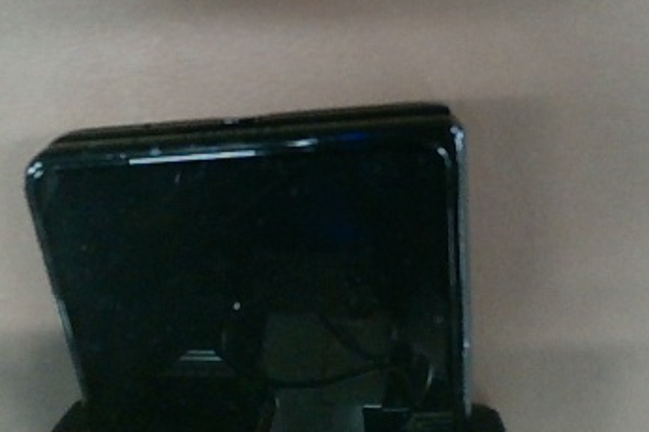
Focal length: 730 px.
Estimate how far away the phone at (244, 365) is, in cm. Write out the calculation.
Real span ≈ 7.0 cm
Edge pixels: (78, 371), (466, 358)
Span in the image = √((466 − 78)² + (371 − 358)²) = 388 px
Distance from the camera = focal length × real span ÷ span in the image = 730 × 7.0 ÷ 388 = 13.2 cm
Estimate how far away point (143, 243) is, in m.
0.122
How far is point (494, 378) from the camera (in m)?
0.144
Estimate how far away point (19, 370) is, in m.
0.145
